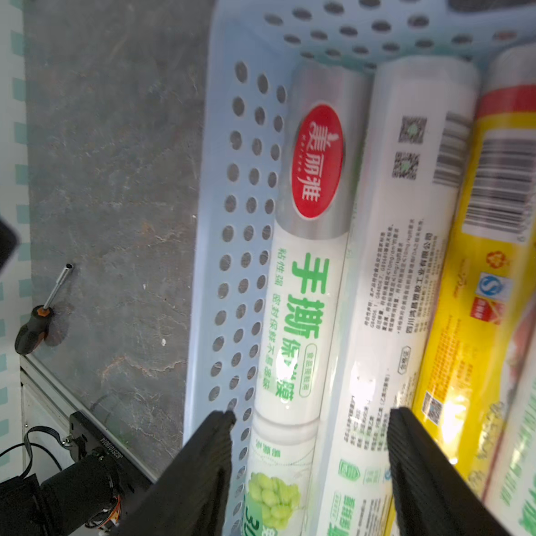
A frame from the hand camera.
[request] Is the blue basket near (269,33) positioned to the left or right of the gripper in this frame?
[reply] Left
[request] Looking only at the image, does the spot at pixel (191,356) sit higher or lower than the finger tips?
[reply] Higher
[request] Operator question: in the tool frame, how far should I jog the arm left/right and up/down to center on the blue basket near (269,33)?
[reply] 2.0 centimeters to the left, then 11.4 centimeters up
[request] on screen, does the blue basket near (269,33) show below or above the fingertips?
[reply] Above
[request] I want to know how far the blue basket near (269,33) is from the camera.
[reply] 15.0 centimeters
